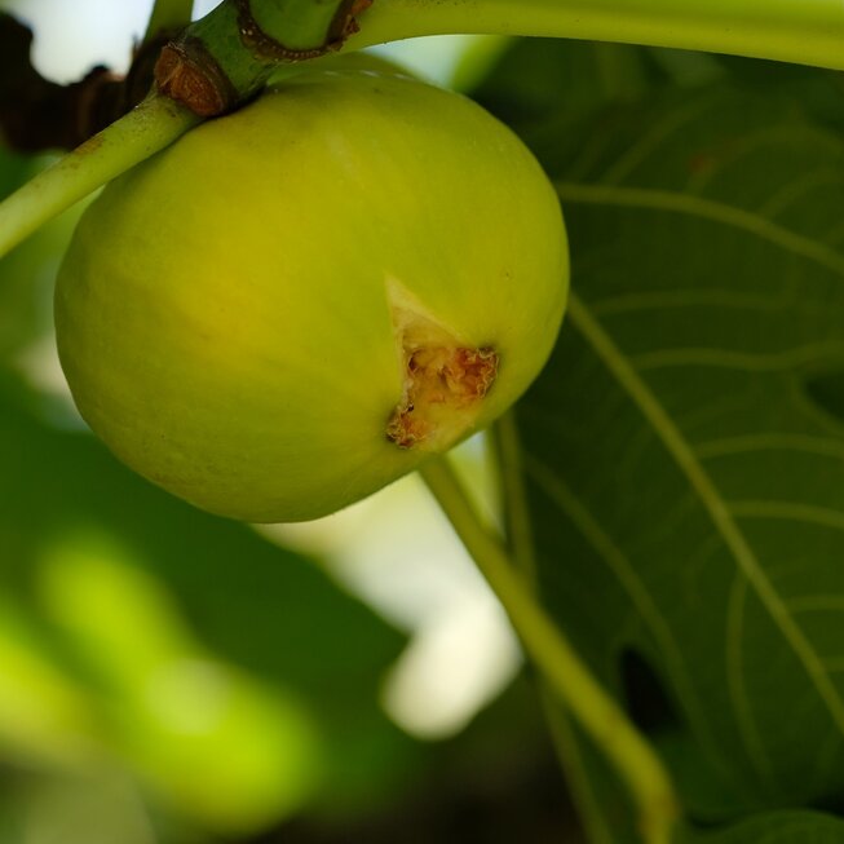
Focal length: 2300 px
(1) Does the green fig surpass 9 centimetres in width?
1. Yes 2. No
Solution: 2
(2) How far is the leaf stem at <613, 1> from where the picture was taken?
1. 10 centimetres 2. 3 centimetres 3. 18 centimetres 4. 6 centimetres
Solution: 3
